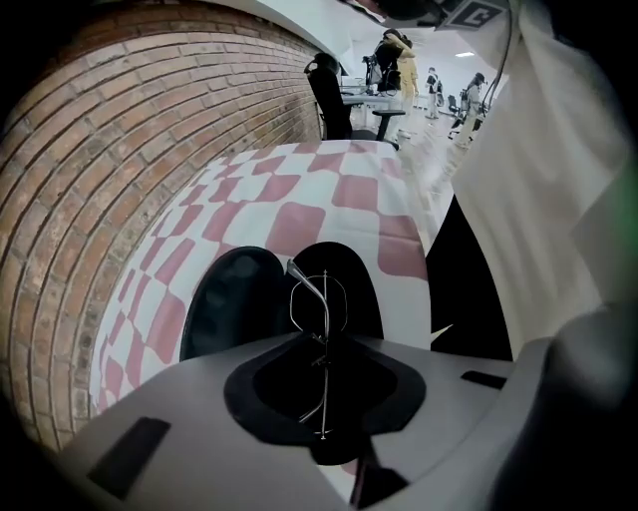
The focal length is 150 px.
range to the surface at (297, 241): 17.6 cm
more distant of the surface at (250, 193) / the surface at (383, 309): The surface at (250, 193)
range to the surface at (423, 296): 12.5 cm
